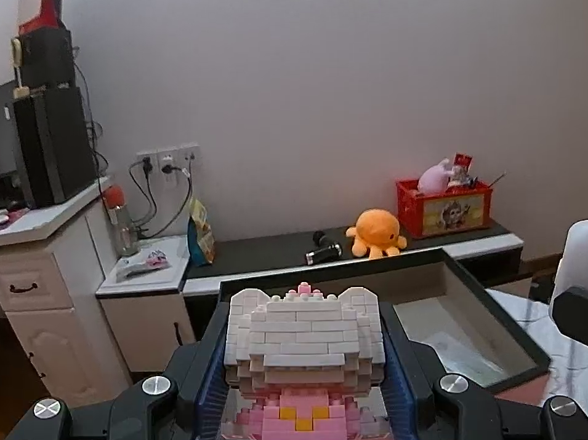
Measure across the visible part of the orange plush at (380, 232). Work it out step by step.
True size ≈ 15.3 cm
Opposite edges: (354, 241), (399, 227)
Size in pixels = √((399 - 354)² + (241 - 227)²) = 47 px
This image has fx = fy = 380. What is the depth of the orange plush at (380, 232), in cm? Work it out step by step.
Distance = focal length · true size / size in pixels = 380 · 15.3 / 47 = 123.7 cm
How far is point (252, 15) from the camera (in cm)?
120.5
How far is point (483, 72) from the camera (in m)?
1.345
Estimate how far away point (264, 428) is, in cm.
7.7
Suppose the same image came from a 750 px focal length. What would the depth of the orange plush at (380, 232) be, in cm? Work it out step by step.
Distance = focal length · true size / size in pixels = 750 · 15.3 / 47 = 244.1 cm
